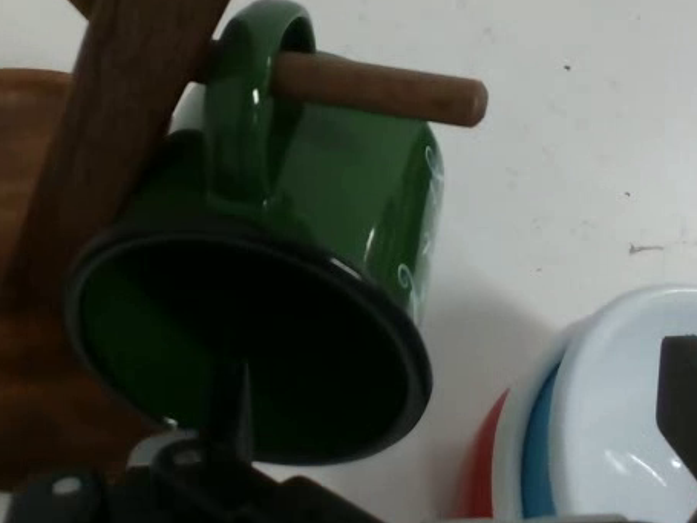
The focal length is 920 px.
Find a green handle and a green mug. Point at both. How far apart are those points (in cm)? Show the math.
Green handle: pixel (244, 115), depth ≈ 18.8 cm
Green mug: pixel (268, 246), depth ≈ 19.3 cm
Difference in the image plane ≈ 2.7 cm
Depth difference = 19.3 − 18.8 = 0.5 cm
Total distance = √(difference in the image plane² + depth difference²) = √(2.7² + 0.5²) = 2.7 cm
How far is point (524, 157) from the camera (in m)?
0.433
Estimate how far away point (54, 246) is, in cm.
26.5
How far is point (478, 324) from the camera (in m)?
0.380
